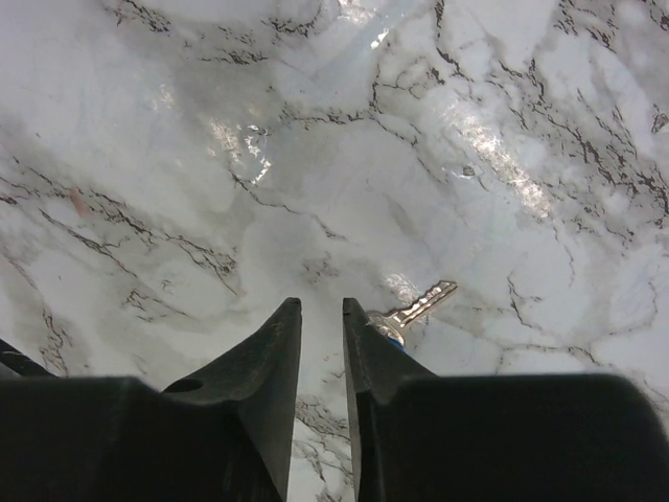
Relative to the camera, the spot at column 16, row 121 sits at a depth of 0.160 m.
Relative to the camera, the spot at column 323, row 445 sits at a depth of 0.219 m.
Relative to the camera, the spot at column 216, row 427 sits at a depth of 0.053 m.
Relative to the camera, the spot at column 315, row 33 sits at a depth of 0.144 m.
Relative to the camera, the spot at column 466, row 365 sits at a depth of 0.195 m.
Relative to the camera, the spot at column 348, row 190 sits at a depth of 0.165 m.
